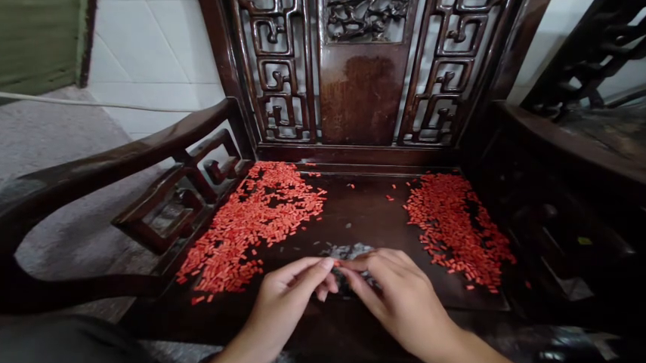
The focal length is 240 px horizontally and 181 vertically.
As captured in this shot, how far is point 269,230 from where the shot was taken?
469mm

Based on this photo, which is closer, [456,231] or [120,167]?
[120,167]

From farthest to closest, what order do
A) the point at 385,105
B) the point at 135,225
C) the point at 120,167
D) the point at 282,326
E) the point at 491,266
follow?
1. the point at 385,105
2. the point at 491,266
3. the point at 135,225
4. the point at 120,167
5. the point at 282,326

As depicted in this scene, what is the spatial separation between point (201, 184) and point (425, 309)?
0.427m

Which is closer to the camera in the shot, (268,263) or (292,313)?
(292,313)

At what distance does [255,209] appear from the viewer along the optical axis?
0.515 meters

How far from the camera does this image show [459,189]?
0.531m

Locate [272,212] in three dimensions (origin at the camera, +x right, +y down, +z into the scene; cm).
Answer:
(-10.6, 8.6, 50.7)

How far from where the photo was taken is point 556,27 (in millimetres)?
413

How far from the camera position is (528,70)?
493 mm

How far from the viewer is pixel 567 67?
379 mm

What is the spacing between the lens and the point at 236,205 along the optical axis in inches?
20.38

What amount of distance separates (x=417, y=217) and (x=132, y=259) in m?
0.908

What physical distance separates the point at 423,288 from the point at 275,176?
46.5cm

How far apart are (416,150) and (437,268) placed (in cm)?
36.0

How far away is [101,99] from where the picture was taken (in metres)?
0.658

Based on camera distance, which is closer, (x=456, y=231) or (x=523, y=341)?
(x=523, y=341)

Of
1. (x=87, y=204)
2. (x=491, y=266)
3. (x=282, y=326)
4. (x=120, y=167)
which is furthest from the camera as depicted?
(x=87, y=204)

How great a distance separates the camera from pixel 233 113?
21.27 inches

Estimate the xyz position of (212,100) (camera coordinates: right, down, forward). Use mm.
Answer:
(-293, -291, 637)

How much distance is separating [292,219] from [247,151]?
28.6 cm

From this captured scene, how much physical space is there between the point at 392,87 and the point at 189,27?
0.449 metres

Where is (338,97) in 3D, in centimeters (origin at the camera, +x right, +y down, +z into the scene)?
(3.5, -24.2, 50.0)
